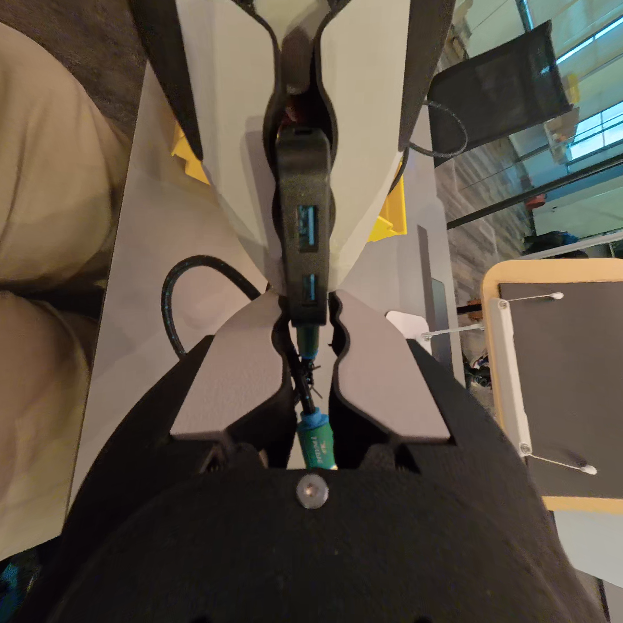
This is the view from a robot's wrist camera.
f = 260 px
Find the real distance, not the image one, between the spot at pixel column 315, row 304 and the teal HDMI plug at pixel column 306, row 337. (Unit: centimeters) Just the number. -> 2
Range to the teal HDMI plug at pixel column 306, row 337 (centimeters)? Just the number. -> 11
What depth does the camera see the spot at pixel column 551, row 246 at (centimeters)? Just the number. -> 484
